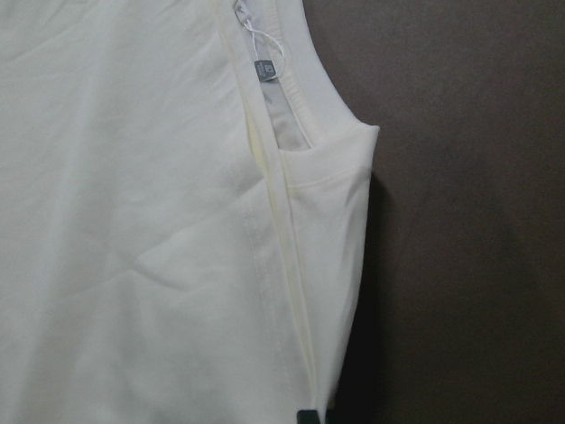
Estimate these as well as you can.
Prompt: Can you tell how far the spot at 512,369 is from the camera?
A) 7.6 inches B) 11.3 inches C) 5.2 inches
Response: A

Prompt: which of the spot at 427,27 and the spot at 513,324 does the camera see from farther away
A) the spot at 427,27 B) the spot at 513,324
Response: A

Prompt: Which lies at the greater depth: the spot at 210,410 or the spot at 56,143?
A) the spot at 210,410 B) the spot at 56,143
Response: B

